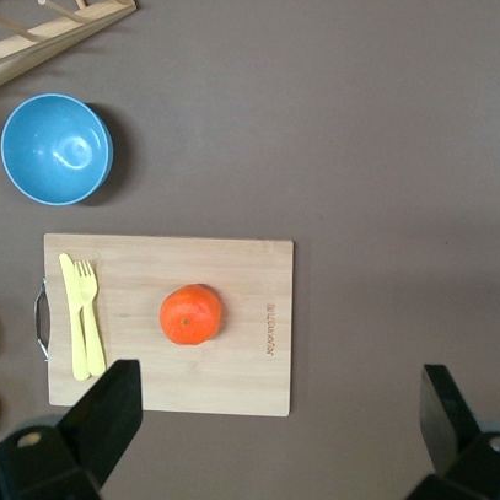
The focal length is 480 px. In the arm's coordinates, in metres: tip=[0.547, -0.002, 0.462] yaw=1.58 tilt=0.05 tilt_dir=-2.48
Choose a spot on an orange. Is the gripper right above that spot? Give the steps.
Orange: at (189, 316)
Spot straight below the gripper: (315, 239)
Offset right in the picture: about -0.151 m
Offset up in the picture: about -0.083 m
Picture right, in the arm's axes = (cos(yaw), sin(yaw)) = (cos(1.58), sin(1.58)) = (-0.009, 1.000)
Picture up, in the arm's axes = (-sin(yaw), cos(yaw)) = (-1.000, -0.009)
Move = offset right * picture right + offset up * picture up = -0.151 * (-0.009, 1.000) + (-0.083) * (-1.000, -0.009) = (0.084, -0.150) m
New position = tip + move = (0.547, -0.002) + (0.084, -0.150) = (0.631, -0.152) m
Distance to move = sqrt(0.084^2 + (-0.150)^2) = 0.172 m
Lined up (within 0.02 m)? 0.172 >= 0.02, so no
